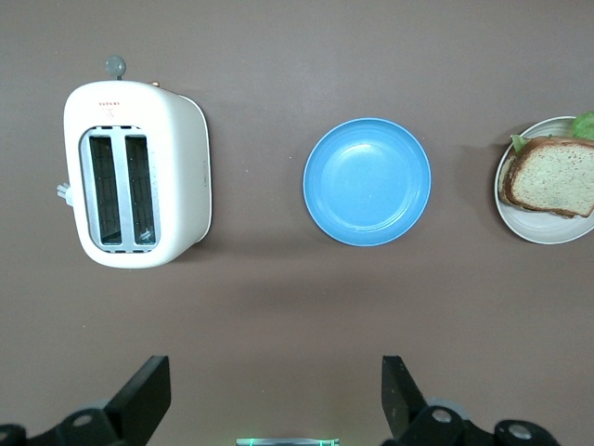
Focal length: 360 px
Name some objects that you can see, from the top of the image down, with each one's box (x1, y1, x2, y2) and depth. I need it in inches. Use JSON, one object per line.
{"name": "white toaster", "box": [58, 80, 212, 269], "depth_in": 17.8}
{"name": "sandwich", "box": [497, 112, 594, 217], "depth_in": 20.1}
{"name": "white plate", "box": [495, 116, 594, 244], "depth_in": 23.1}
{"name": "blue plate", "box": [303, 118, 431, 246], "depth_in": 22.7}

